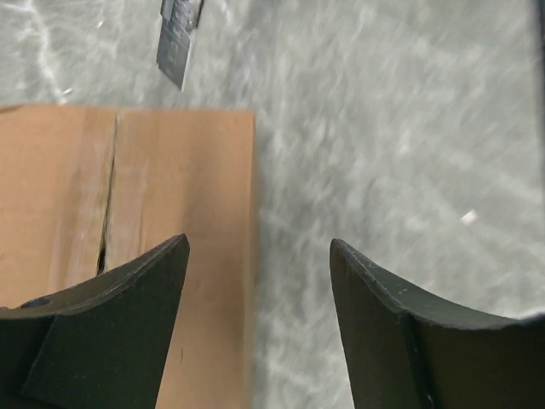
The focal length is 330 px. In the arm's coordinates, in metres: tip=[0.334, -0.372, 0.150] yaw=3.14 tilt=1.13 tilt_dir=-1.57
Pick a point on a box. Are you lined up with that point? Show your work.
Box: at (105, 182)
Spot straight below the gripper: (267, 268)
Gap right in the image ≈ -0.088 m
Gap up in the image ≈ 0.039 m
Image right, in the arm's axes = (cos(yaw), sin(yaw)) = (cos(3.14), sin(3.14)) = (-1.000, 0.002)
Image up, in the arm's axes = (-sin(yaw), cos(yaw)) = (-0.002, -1.000)
Move = gap right · image right + gap up · image up = -0.088 · (-1.000, 0.002) + 0.039 · (-0.002, -1.000) = (0.088, -0.039) m
Goal = tip + move = (0.334, -0.372) + (0.088, -0.039) = (0.422, -0.411) m
Distance to move = √(0.088² + (-0.039)²) = 0.096 m
Lined up (within 0.02 m)? 0.096 ≥ 0.02, so no
